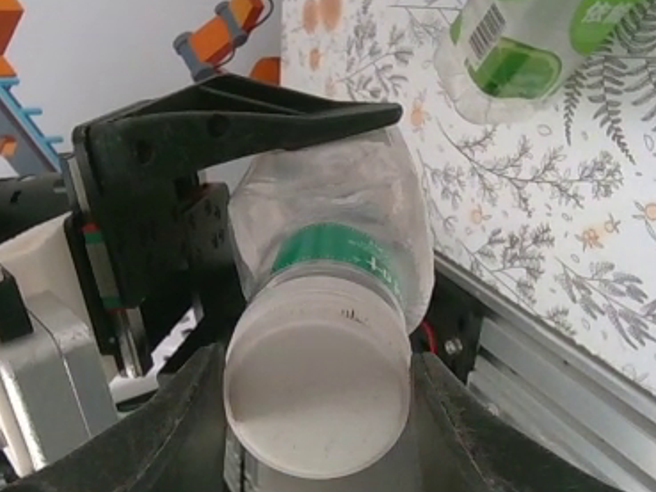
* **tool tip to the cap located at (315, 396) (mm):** 13
